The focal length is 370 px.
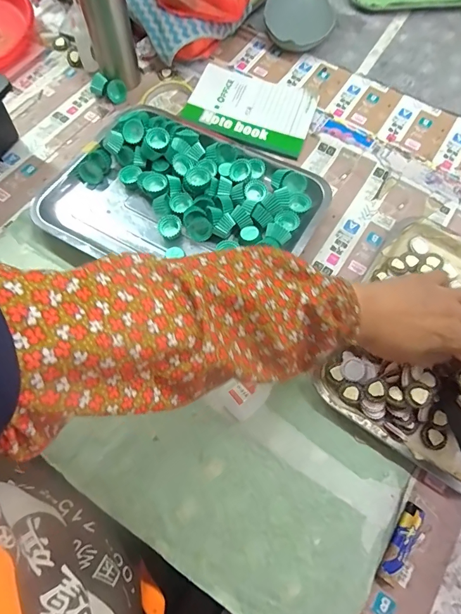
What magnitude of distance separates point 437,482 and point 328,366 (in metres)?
0.169

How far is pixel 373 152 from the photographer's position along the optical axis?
0.592 metres

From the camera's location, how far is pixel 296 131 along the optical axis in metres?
0.595

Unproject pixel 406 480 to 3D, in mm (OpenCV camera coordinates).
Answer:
(194, 191, 409)

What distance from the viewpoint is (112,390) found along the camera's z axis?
0.222m

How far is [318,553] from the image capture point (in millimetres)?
380

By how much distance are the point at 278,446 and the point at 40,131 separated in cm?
58.9

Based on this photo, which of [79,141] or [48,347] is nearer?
[48,347]

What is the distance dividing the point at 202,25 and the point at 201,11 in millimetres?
18

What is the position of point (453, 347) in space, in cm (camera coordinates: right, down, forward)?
(21.4, 3.9, 35.7)

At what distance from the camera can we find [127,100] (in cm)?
62.0

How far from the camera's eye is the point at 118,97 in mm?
621

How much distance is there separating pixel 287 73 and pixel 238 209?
0.341m

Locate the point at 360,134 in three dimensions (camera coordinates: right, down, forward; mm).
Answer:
(213, -282, 607)

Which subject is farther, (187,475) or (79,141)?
(79,141)

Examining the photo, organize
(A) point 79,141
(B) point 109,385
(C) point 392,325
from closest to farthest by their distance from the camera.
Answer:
(B) point 109,385 < (C) point 392,325 < (A) point 79,141

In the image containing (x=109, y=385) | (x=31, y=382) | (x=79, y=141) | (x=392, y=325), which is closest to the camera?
(x=31, y=382)

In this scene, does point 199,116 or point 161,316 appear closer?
point 161,316

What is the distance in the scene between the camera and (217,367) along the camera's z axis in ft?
0.810

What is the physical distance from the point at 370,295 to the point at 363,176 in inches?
12.17

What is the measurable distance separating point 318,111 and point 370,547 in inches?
24.45

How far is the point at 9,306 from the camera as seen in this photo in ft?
0.603

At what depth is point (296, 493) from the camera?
0.400 meters
